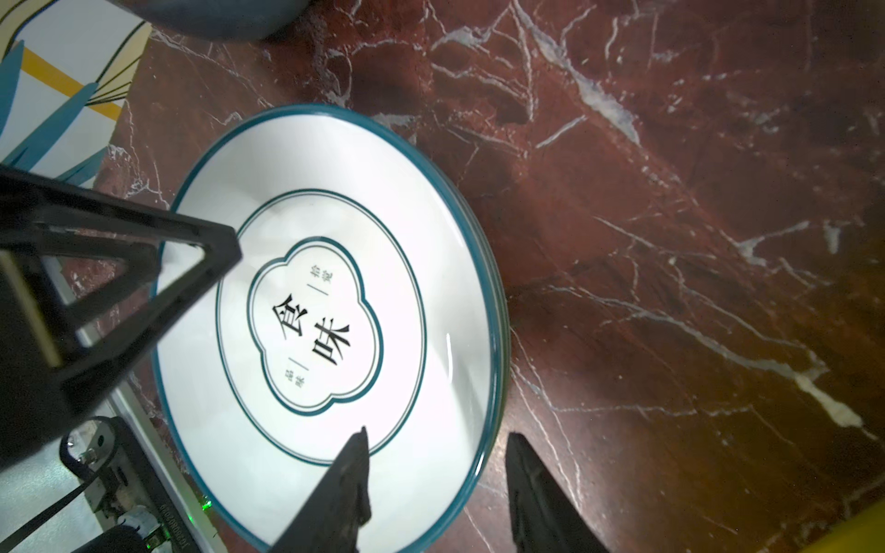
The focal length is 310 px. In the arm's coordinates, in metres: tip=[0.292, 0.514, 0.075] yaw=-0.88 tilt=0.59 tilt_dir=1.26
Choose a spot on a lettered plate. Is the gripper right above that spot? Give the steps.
Lettered plate: at (351, 331)
Where the gripper would land: (455, 410)
Gap right in the image ≈ -0.057 m
Gap up in the image ≈ 0.024 m
Image right, in the arm's axes = (cos(yaw), sin(yaw)) = (cos(-0.88), sin(-0.88)) = (0.637, -0.771)
Image up, in the arm's axes = (-sin(yaw), cos(yaw)) = (0.771, 0.637)
Move = gap right × image right + gap up × image up = -0.057 × (0.637, -0.771) + 0.024 × (0.771, 0.637) = (-0.018, 0.059) m
Goal = tip + move = (0.292, 0.514) + (-0.018, 0.059) = (0.274, 0.573) m
Distance to move = √((-0.018)² + 0.059²) = 0.062 m
Lined up (within 0.02 m)? 0.062 ≥ 0.02, so no
